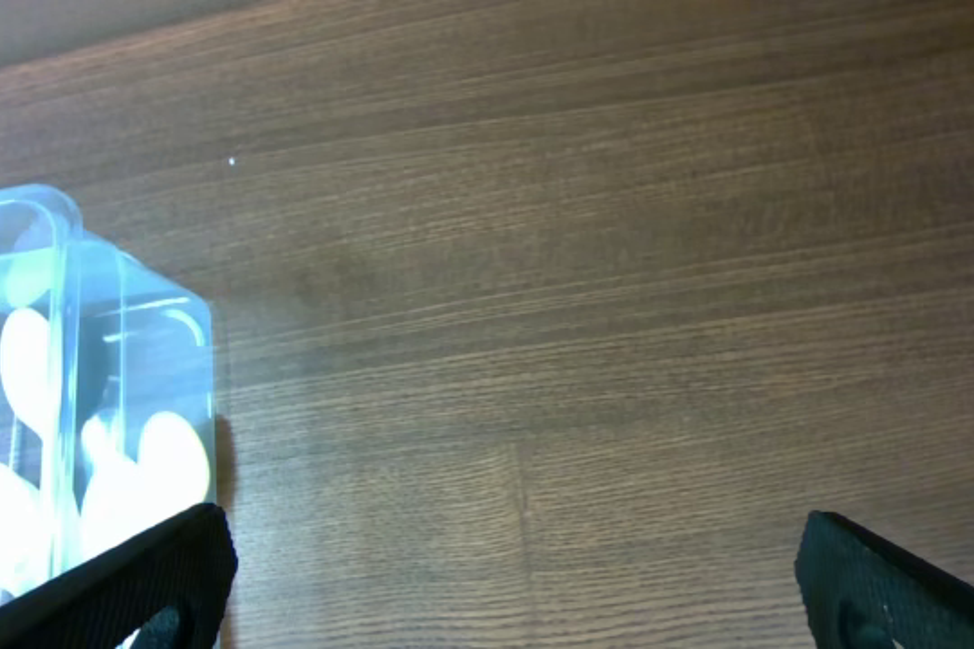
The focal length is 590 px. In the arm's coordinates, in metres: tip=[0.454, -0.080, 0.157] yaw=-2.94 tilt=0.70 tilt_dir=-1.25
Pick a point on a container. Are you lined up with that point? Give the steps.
Container: at (76, 334)
Spot straight below the gripper: (550, 502)
Error right in the image ≈ -0.163 m
Error up in the image ≈ 0.057 m
Image right, in the arm's axes = (cos(yaw), sin(yaw)) = (cos(-2.94), sin(-2.94)) = (-0.980, -0.200)
Image up, in the arm's axes = (-sin(yaw), cos(yaw)) = (0.200, -0.980)
Move = error right × image right + error up × image up = -0.163 × (-0.980, -0.200) + 0.057 × (0.200, -0.980) = (0.171, -0.023) m
Goal = tip + move = (0.454, -0.080) + (0.171, -0.023) = (0.625, -0.103) m
Distance to move = √(0.171² + (-0.023)²) = 0.173 m
Lined up (within 0.02 m)? 0.173 ≥ 0.02, so no
